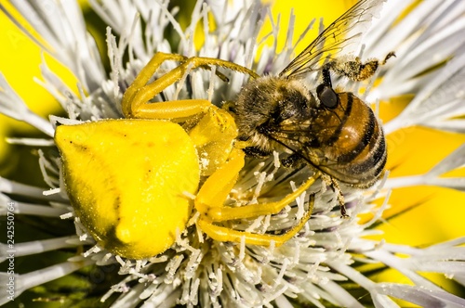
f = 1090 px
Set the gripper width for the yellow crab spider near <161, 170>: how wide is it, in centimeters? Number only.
1.1

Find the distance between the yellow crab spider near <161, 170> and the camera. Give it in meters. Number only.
0.057

